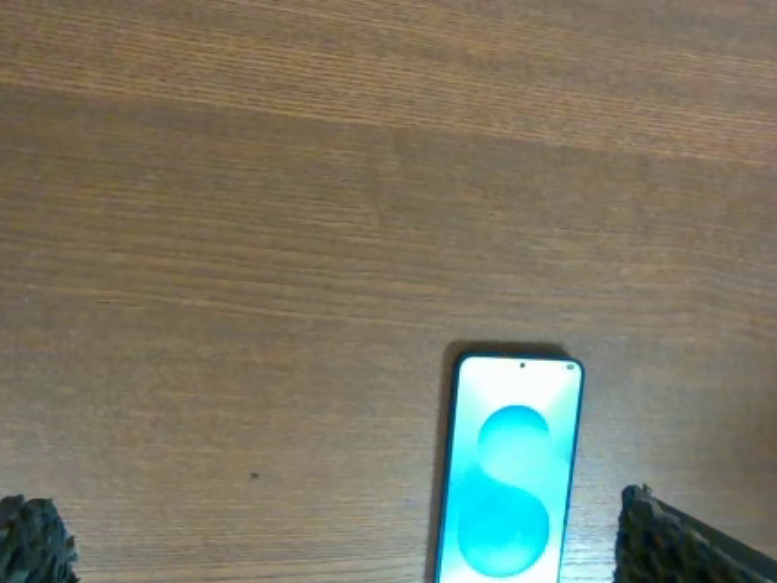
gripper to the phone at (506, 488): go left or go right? right
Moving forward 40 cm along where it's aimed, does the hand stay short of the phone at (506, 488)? no
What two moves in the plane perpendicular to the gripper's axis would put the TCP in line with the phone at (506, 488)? right by 9.2 cm and down by 15.7 cm
